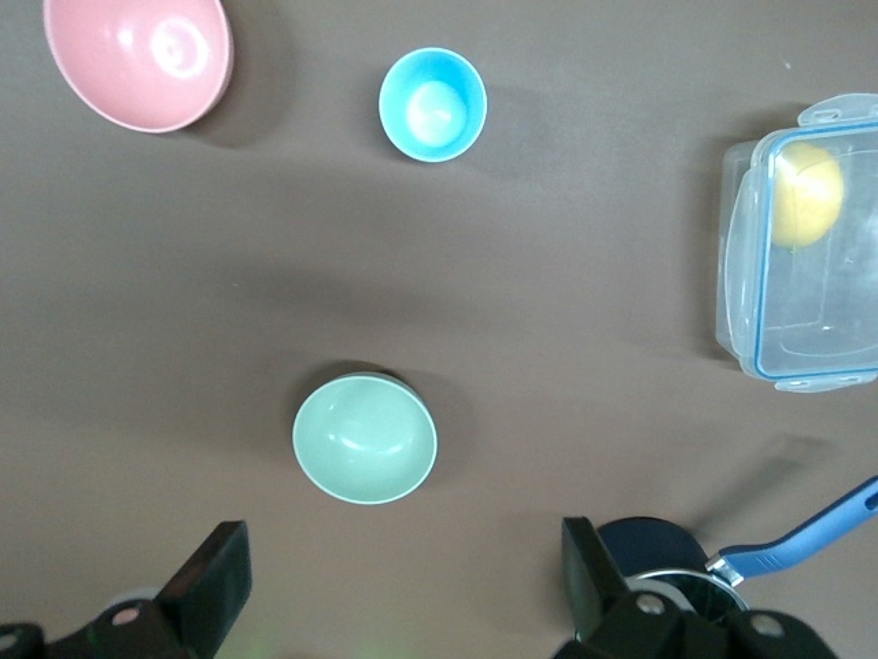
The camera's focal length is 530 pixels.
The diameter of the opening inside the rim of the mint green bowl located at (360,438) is 12.8 centimeters.
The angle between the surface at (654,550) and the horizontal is 85°.
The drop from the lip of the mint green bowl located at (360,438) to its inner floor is 3.9 centimeters.
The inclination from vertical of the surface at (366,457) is 64°.
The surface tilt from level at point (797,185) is 9°.
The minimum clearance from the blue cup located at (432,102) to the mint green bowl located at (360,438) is 18.9 centimeters.
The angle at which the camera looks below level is 72°.
